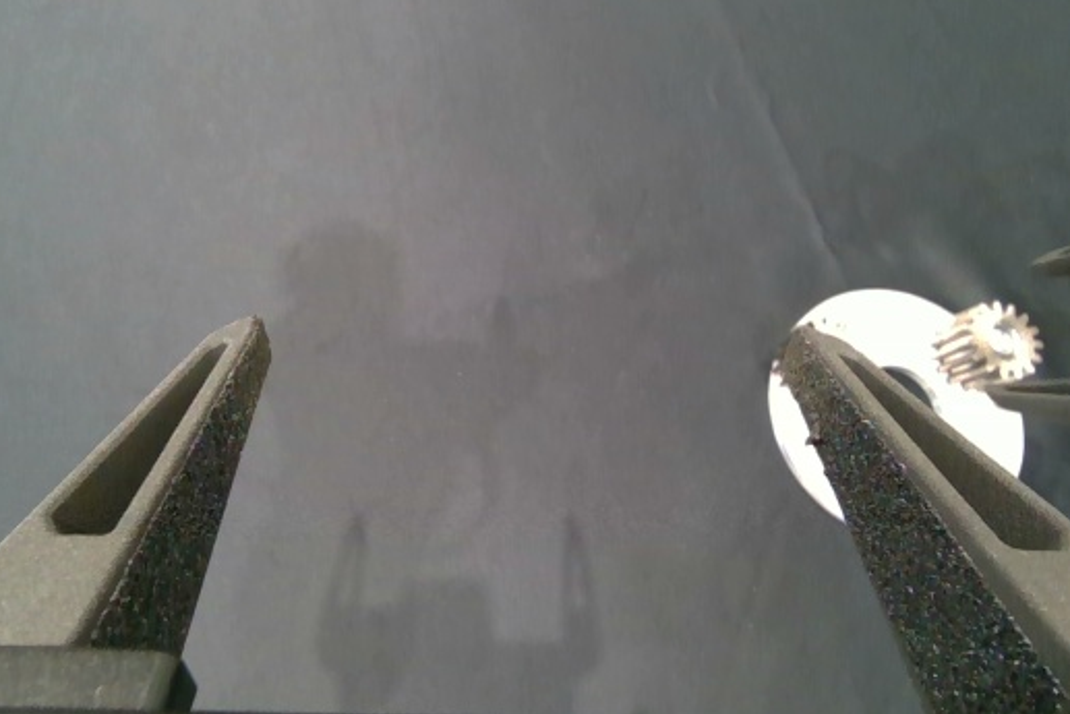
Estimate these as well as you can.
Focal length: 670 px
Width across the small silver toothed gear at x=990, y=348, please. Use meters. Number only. 0.041
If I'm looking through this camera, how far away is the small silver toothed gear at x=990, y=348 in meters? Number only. 0.364
